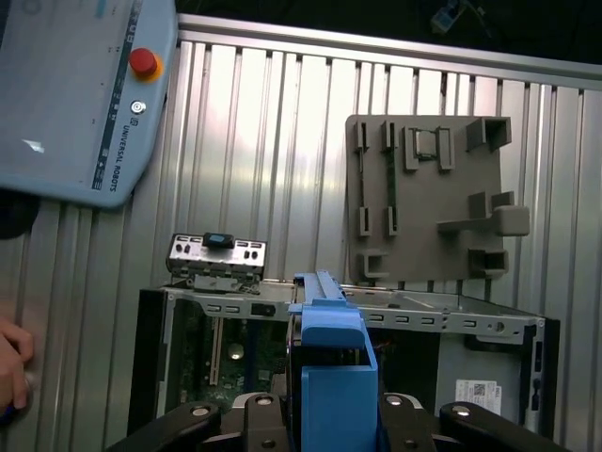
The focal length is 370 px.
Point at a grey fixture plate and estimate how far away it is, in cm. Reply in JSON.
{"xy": [423, 199], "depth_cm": 48.7}
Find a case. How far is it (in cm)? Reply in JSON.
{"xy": [150, 348], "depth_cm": 29.8}
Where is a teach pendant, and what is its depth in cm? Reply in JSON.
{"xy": [75, 95], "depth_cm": 44.0}
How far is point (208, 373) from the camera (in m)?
0.447
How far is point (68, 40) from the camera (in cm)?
44.4
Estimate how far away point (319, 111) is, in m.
0.491
